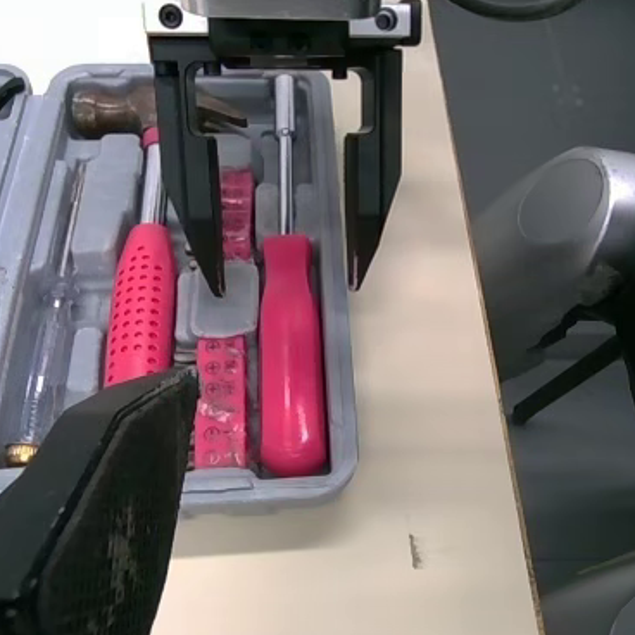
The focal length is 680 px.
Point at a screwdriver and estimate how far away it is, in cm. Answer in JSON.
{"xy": [142, 311], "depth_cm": 22.8}
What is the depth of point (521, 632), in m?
0.203
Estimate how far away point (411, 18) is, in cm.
19.6
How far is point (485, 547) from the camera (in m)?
0.216
